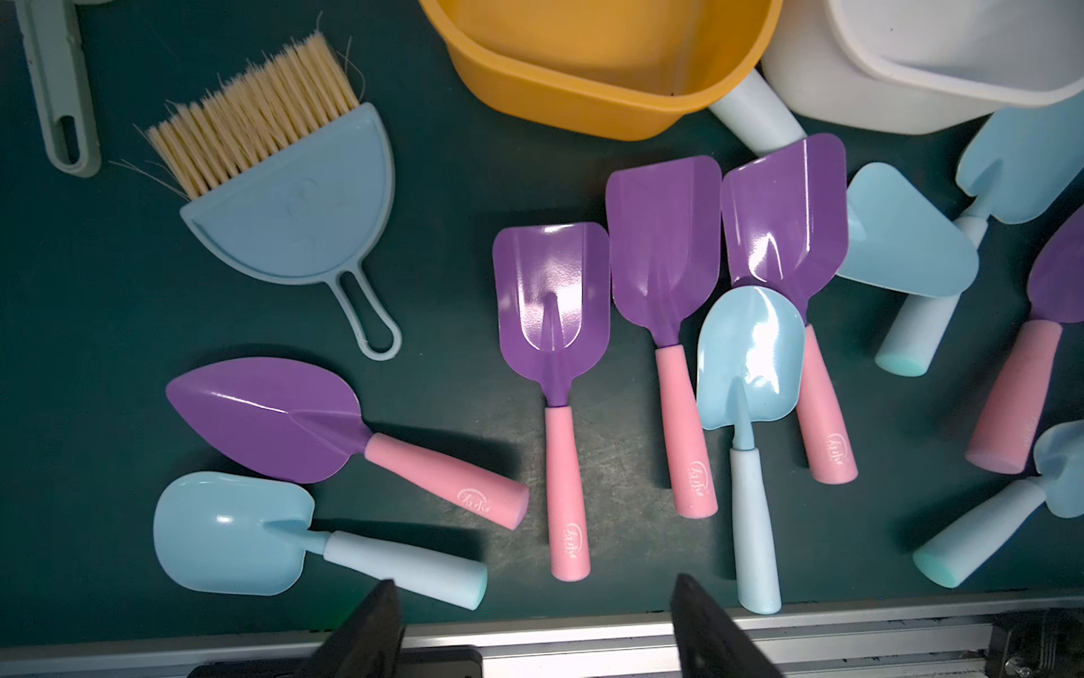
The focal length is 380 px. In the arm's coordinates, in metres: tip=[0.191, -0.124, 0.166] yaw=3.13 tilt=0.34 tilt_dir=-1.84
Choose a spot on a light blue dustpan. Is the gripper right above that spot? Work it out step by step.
Light blue dustpan: at (293, 212)
Where the gripper would land: (515, 406)
Error right in the picture ≈ -0.125 m
Error up in the picture ≈ 0.112 m
Picture right, in the arm's axes = (cos(yaw), sin(yaw)) = (cos(3.13), sin(3.13)) = (-1.000, 0.012)
Picture up, in the arm's axes = (-sin(yaw), cos(yaw)) = (-0.012, -1.000)
Move = error right × picture right + error up × picture up = -0.125 × (-1.000, 0.012) + 0.112 × (-0.012, -1.000) = (0.124, -0.114) m
New position = tip + move = (0.191, -0.124) + (0.124, -0.114) = (0.315, -0.238) m
Length of the move = √(0.124² + (-0.114)²) = 0.168 m
Lined up (within 0.02 m)? 0.168 ≥ 0.02, so no
